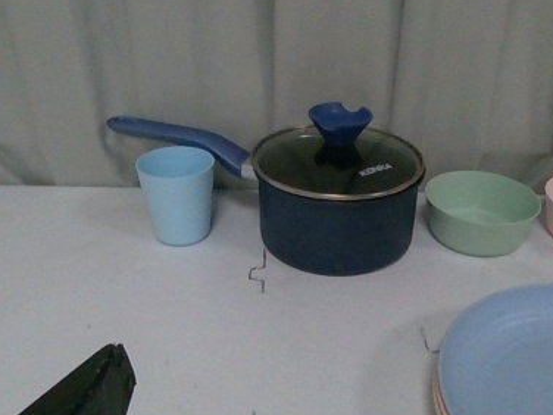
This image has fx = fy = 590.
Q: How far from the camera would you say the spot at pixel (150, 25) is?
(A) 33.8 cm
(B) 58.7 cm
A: B
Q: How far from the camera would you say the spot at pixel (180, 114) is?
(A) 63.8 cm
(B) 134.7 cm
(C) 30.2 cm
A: A
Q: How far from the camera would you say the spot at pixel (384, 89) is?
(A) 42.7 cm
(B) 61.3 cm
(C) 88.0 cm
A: B
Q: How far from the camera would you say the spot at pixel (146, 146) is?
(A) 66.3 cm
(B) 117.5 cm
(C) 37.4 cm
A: A
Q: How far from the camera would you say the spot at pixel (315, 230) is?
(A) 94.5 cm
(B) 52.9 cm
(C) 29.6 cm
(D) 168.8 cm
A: B
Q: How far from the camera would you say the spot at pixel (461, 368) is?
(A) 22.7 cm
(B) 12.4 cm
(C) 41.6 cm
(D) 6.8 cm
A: C
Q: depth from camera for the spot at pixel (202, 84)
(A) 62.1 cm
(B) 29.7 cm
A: A
